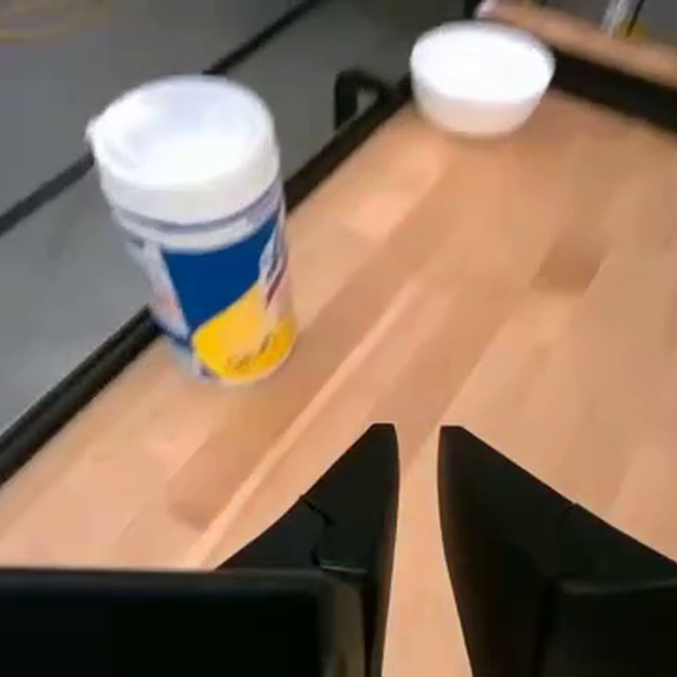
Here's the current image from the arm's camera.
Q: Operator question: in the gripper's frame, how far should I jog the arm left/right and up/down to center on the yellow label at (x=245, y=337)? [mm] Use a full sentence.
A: The in-plane displacement from the gripper axis to the yellow label at (x=245, y=337) amounts to 93 mm left and 92 mm down.
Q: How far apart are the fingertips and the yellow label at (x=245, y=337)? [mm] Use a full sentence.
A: Right now, the yellow label at (x=245, y=337) is 349 mm from the gripper tips.
